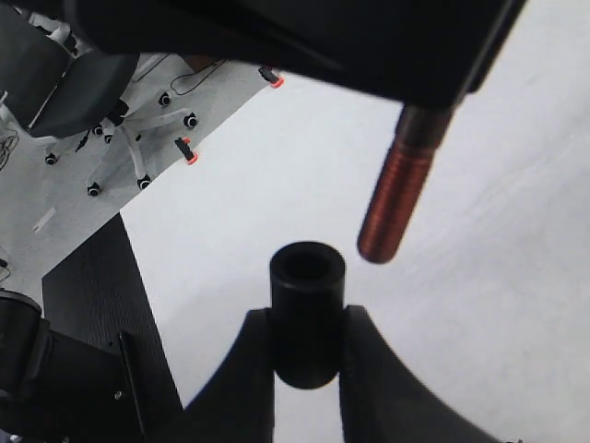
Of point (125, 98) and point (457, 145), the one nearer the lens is point (457, 145).
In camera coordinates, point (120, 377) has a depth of 48.2 cm.
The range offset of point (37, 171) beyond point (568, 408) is 267.8 cm.
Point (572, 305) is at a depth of 32.3 cm.
